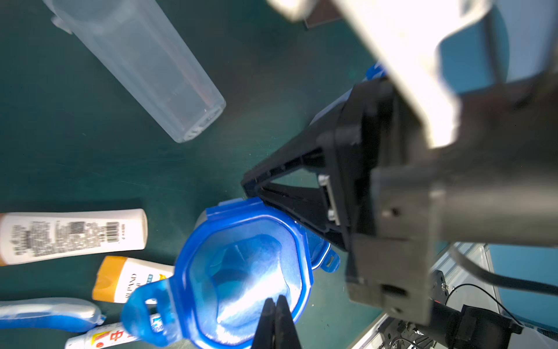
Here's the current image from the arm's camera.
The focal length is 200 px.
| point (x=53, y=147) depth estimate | 7.4 in |
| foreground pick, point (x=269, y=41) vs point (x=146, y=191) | Point (x=146, y=191) |
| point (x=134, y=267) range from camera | 7.6 in |
